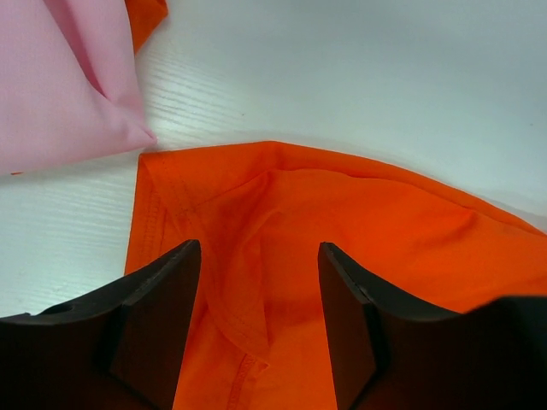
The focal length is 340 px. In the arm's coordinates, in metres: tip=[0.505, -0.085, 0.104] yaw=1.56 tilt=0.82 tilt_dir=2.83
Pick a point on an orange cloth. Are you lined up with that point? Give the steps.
Orange cloth: pixel (261, 202)
Spot straight below the gripper: (229, 225)
Error right in the picture ≈ 0.021 m
Error up in the picture ≈ 0.014 m
Picture right, in the arm's axes = (cos(yaw), sin(yaw)) = (cos(1.56), sin(1.56)) = (0.011, 1.000)
Picture up, in the arm's axes = (-sin(yaw), cos(yaw)) = (-1.000, 0.011)
Move = error right × picture right + error up × picture up = 0.021 × (0.011, 1.000) + 0.014 × (-1.000, 0.011) = (-0.014, 0.021) m
Target = tip + move = (0.505, -0.085) + (-0.014, 0.021) = (0.491, -0.064) m
Length of the move = √((-0.014)² + 0.021²) = 0.025 m
Lined up (within 0.02 m)? 0.025 ≥ 0.02, so no
